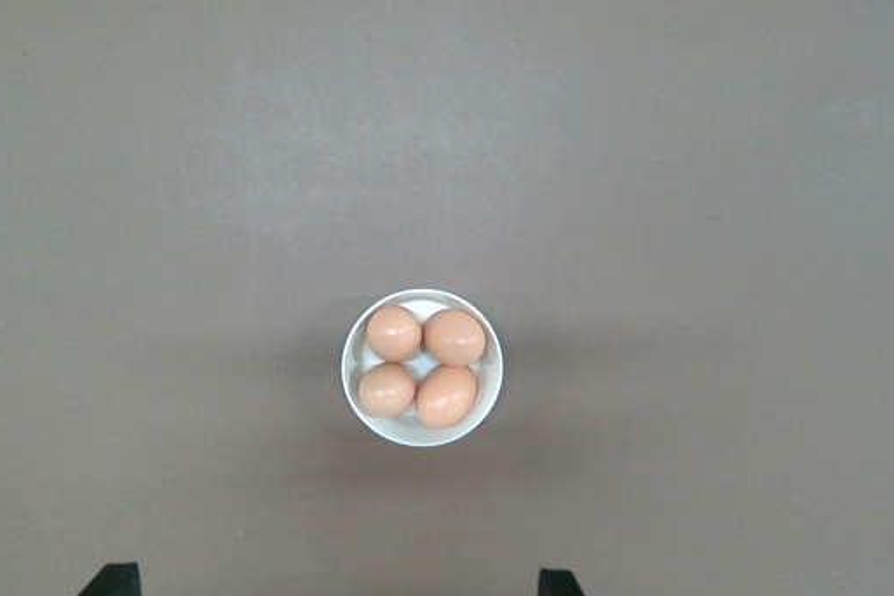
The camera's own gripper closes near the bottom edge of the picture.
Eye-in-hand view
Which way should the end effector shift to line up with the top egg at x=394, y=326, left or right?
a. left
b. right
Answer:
b. right
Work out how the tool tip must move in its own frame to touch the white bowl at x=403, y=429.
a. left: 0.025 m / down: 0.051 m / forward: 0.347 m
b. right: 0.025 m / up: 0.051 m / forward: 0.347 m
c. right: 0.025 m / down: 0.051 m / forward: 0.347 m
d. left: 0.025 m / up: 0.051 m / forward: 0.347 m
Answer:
c. right: 0.025 m / down: 0.051 m / forward: 0.347 m
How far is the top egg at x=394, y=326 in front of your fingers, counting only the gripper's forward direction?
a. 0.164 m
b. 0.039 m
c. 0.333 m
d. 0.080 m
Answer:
c. 0.333 m
